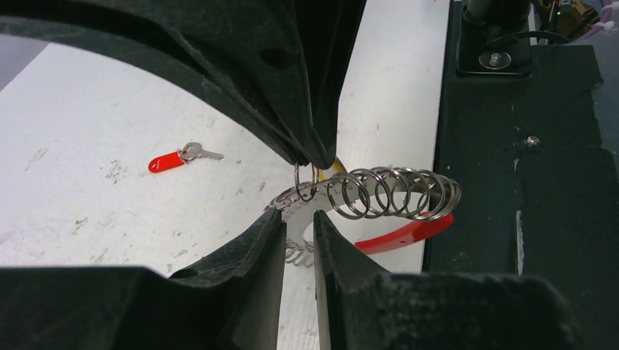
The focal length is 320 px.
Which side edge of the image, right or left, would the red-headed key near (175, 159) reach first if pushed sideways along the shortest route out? Left.
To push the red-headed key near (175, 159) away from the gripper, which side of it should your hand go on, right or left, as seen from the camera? Right.
